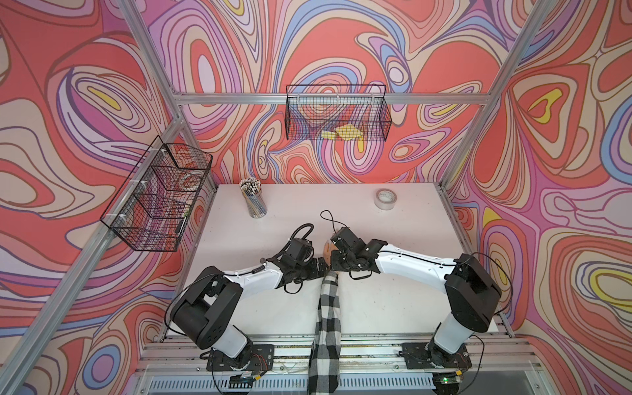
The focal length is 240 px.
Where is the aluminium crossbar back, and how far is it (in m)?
(178, 98), 0.895 m
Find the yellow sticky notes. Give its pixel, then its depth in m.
(349, 132), 0.931 m
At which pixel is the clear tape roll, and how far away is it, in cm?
(385, 199), 116.2 cm
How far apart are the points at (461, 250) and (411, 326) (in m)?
0.396
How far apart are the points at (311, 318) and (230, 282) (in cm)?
43.1
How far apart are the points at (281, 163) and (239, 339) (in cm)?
78.0
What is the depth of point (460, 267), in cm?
50.1
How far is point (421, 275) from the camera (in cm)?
52.3
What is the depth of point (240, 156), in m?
1.141
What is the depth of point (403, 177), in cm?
125.5
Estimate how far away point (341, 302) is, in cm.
86.4
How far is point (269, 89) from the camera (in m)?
0.912
